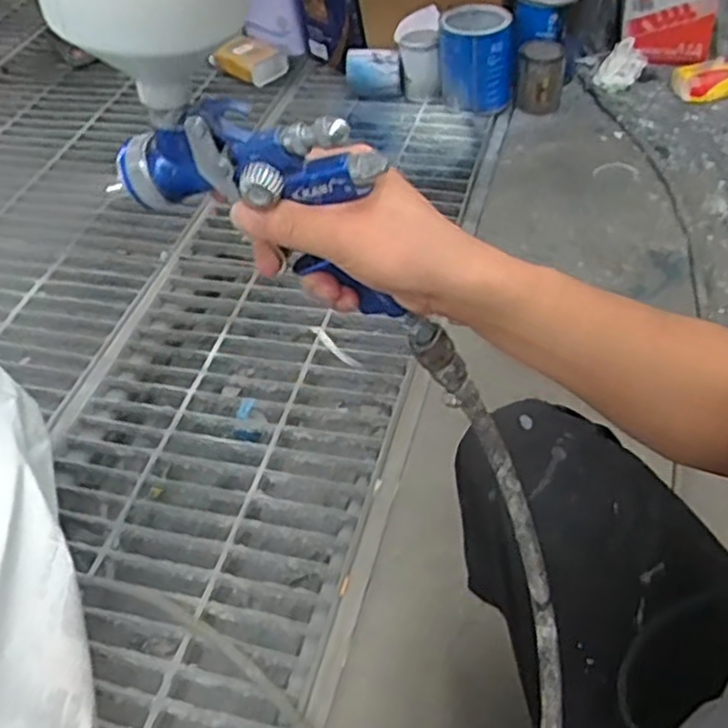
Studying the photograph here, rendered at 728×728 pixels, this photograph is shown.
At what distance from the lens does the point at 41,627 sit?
73.9 cm

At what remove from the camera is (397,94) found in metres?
1.816

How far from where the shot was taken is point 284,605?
1010 millimetres

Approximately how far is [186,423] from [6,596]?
1.736ft

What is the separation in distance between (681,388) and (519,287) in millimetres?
119

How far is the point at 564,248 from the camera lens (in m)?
1.364

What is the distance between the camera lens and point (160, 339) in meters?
1.433

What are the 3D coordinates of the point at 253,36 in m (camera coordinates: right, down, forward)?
(-0.289, -0.868, 1.954)

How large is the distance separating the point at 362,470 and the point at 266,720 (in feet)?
1.218

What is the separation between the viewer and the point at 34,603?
2.435ft

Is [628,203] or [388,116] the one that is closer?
[628,203]

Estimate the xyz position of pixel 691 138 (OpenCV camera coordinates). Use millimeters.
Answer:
(709, -489, 1516)

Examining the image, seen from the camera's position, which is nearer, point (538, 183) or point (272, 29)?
point (538, 183)

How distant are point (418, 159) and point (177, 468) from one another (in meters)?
0.844

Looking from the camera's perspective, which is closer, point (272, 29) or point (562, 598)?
point (562, 598)

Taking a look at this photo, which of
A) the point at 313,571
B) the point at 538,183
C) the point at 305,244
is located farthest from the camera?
the point at 538,183

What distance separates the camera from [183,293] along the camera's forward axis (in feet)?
4.937

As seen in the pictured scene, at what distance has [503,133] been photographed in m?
1.658

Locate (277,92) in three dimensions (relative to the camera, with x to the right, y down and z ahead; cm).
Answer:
(-22.1, -70.4, 190.8)

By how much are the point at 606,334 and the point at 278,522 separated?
0.777 m

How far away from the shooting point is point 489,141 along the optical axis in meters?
1.649

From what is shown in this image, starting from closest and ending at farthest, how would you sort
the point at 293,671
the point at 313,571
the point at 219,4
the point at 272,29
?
the point at 219,4, the point at 293,671, the point at 313,571, the point at 272,29

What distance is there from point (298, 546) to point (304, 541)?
1.1 cm
